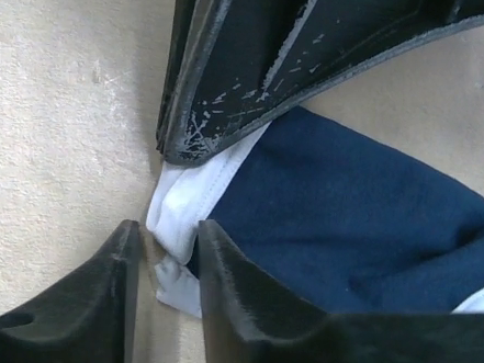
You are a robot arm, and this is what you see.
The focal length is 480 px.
<question>The navy cloth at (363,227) within 0.1 m of the fingers' ends? Answer in JSON.</question>
<answer>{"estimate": true}</answer>
